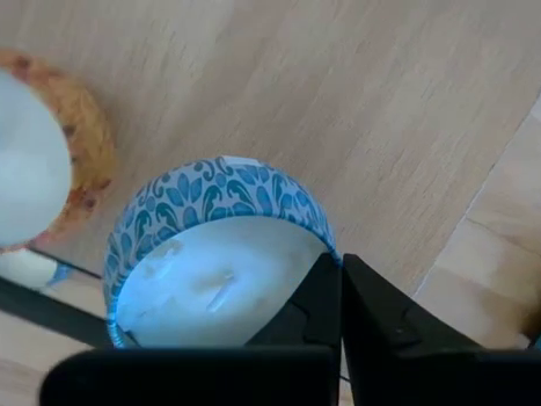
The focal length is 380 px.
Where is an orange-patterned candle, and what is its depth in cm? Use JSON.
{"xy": [7, 151], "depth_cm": 11.3}
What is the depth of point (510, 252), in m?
0.326
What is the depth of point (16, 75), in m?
0.104
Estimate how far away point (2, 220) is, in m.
0.114
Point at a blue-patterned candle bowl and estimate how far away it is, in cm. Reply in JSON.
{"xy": [216, 251], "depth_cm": 10.5}
